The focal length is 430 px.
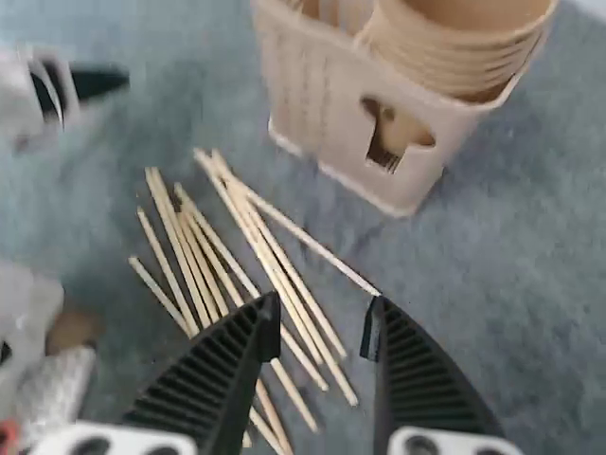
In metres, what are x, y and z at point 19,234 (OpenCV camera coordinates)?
(-0.215, 0.008, 0.332)

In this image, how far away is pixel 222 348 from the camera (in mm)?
100

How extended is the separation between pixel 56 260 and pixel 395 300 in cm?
25.6

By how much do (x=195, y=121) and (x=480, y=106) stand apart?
23.4 centimetres

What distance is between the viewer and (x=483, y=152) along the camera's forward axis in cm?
34.7

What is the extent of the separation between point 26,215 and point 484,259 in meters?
0.354

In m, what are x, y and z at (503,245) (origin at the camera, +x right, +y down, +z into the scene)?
(0.156, 0.016, 0.328)

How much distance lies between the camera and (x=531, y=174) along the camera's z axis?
342mm

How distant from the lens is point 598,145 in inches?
13.73

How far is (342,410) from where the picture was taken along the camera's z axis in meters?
0.296

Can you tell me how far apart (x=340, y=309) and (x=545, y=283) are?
0.154 metres

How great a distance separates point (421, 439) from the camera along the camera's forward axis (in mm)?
74

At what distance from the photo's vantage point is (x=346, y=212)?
1.099 ft

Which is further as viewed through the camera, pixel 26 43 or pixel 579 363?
pixel 26 43

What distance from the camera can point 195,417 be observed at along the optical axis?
0.263 feet

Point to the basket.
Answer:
(346, 123)

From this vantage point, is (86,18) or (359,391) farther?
(86,18)

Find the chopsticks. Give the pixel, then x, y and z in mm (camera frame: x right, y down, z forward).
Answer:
(268, 261), at (-23, 29, 328)
